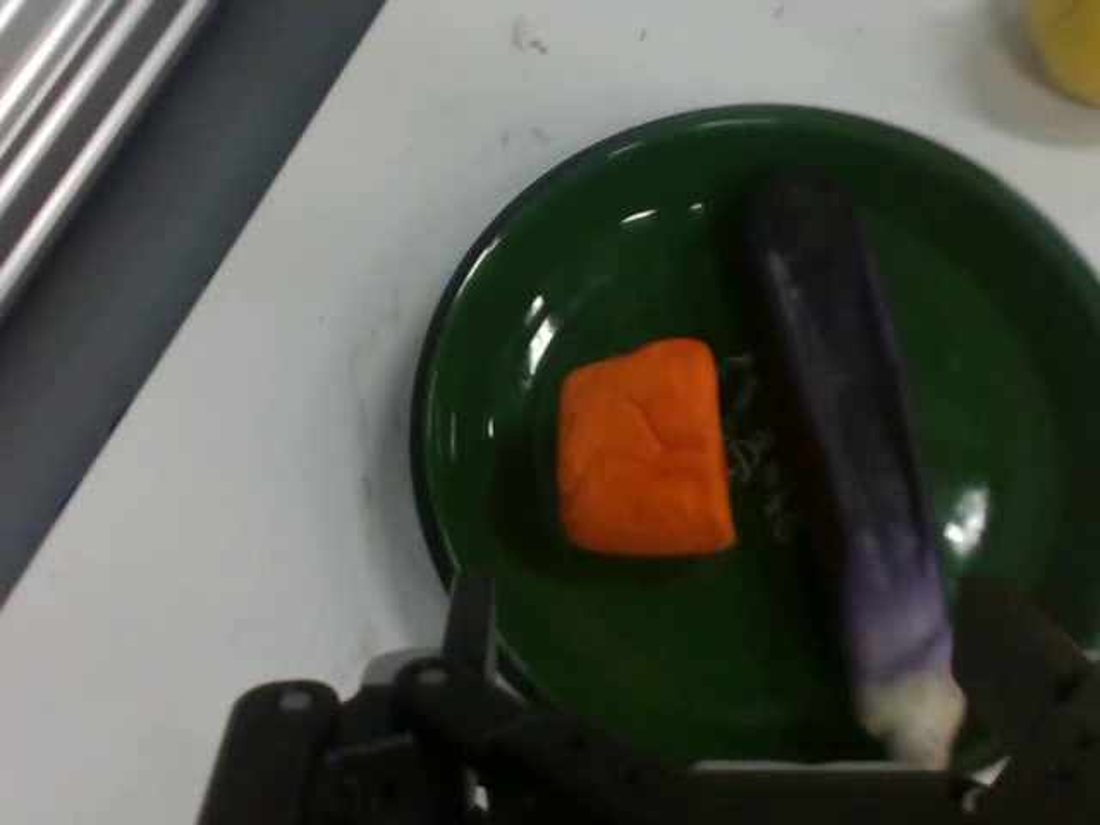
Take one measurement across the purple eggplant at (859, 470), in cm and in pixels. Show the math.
Physical span ≈ 3.2 cm
Endpoints: (802, 482), (918, 459)
Span in the image = √((918 − 802)² + (482 − 459)²) = 118 px
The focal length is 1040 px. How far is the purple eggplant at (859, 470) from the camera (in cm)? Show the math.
Distance = focal length × physical span / span in the image = 1040 × 3.2 / 118 = 28.2 cm
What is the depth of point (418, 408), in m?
0.312
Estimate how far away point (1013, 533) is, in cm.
31.5
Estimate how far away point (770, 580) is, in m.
0.315
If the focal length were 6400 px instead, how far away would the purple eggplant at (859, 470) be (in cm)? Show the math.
Distance = focal length × physical span / span in the image = 6400 × 3.2 / 118 = 173.6 cm
